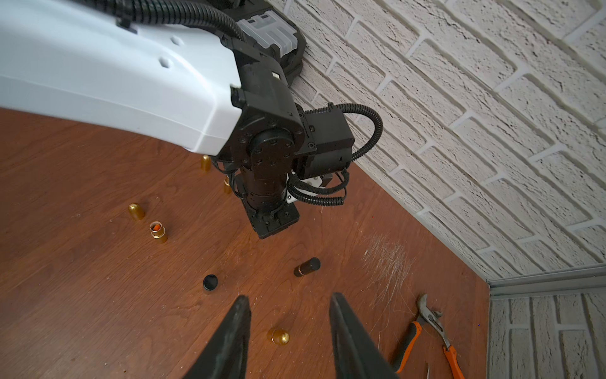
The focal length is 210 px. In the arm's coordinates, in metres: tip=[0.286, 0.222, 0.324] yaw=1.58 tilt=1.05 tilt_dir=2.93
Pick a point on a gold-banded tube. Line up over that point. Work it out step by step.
Gold-banded tube: at (306, 266)
Where the gripper would land: (225, 320)
Offset right in the picture ~ 0.118 m
Offset up in the picture ~ 0.076 m
Picture right, in the arm's axes = (cos(yaw), sin(yaw)) = (cos(1.58), sin(1.58)) = (-0.009, 1.000)
Picture up, in the arm's axes = (-sin(yaw), cos(yaw)) = (-1.000, -0.009)
Move = offset right * picture right + offset up * picture up = 0.118 * (-0.009, 1.000) + 0.076 * (-1.000, -0.009) = (-0.077, 0.117) m
New position = tip + move = (0.286, 0.222) + (-0.077, 0.117) = (0.209, 0.339) m
Distance to move = sqrt((-0.077)**2 + 0.117**2) = 0.140 m
Lined up already (within 0.02 m)? 0.140 >= 0.02, so no
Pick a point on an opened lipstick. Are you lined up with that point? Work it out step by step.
Opened lipstick: at (157, 229)
Where the gripper would land: (225, 320)
Offset right in the picture ~ -0.124 m
Offset up in the picture ~ 0.110 m
Picture right, in the arm's axes = (cos(yaw), sin(yaw)) = (cos(1.58), sin(1.58)) = (-0.009, 1.000)
Picture up, in the arm's axes = (-sin(yaw), cos(yaw)) = (-1.000, -0.009)
Move = offset right * picture right + offset up * picture up = -0.124 * (-0.009, 1.000) + 0.110 * (-1.000, -0.009) = (-0.109, -0.125) m
New position = tip + move = (0.286, 0.222) + (-0.109, -0.125) = (0.177, 0.097) m
Distance to move = sqrt((-0.109)**2 + (-0.125)**2) = 0.166 m
Lined up (within 0.02 m)? 0.166 >= 0.02, so no
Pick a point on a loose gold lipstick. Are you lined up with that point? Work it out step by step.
Loose gold lipstick: at (280, 336)
Where the gripper would land: (225, 320)
Offset right in the picture ~ 0.078 m
Offset up in the picture ~ -0.020 m
Picture right, in the arm's axes = (cos(yaw), sin(yaw)) = (cos(1.58), sin(1.58)) = (-0.009, 1.000)
Picture up, in the arm's axes = (-sin(yaw), cos(yaw)) = (-1.000, -0.009)
Move = offset right * picture right + offset up * picture up = 0.078 * (-0.009, 1.000) + (-0.020) * (-1.000, -0.009) = (0.019, 0.078) m
New position = tip + move = (0.286, 0.222) + (0.019, 0.078) = (0.305, 0.300) m
Distance to move = sqrt(0.019**2 + 0.078**2) = 0.080 m
Lined up (within 0.02 m)? 0.080 >= 0.02, so no
